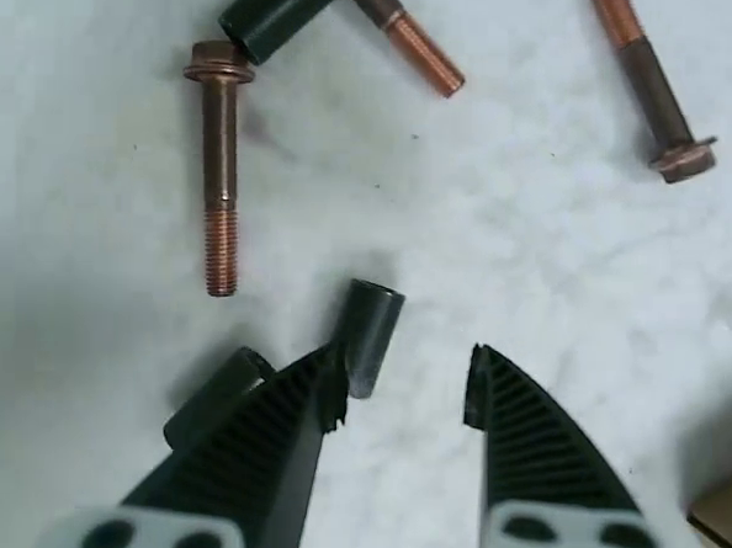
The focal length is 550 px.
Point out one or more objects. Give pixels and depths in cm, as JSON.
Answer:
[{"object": "loose sleeve", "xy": [375, 334], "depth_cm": 15.9}]

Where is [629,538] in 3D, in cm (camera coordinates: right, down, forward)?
(3.5, 3.5, 7.3)

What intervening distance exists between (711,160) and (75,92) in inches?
7.25

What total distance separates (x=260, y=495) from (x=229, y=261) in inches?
3.49

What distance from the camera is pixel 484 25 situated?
16.7 cm

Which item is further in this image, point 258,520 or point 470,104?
point 470,104

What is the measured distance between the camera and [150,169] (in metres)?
0.16

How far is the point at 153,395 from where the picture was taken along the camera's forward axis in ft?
0.56

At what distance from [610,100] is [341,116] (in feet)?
0.27

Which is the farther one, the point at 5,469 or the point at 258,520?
the point at 5,469

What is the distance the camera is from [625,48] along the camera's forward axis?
0.539 feet

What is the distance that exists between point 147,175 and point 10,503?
0.351ft

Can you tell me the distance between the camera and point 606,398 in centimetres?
17.9

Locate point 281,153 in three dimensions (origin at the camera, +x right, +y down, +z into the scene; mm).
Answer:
(-25, -36, 166)

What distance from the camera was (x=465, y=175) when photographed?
0.557 ft

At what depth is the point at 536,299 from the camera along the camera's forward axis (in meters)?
0.17

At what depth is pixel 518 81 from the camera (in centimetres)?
16.9
